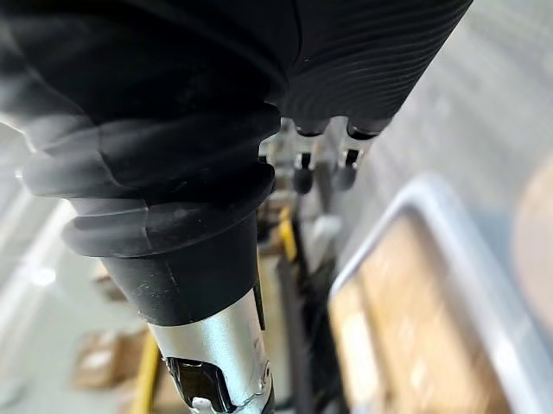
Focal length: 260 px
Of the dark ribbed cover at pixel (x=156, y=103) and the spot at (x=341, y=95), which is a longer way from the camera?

the spot at (x=341, y=95)

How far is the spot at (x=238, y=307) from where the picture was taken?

79 millimeters

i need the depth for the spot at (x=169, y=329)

75 millimeters

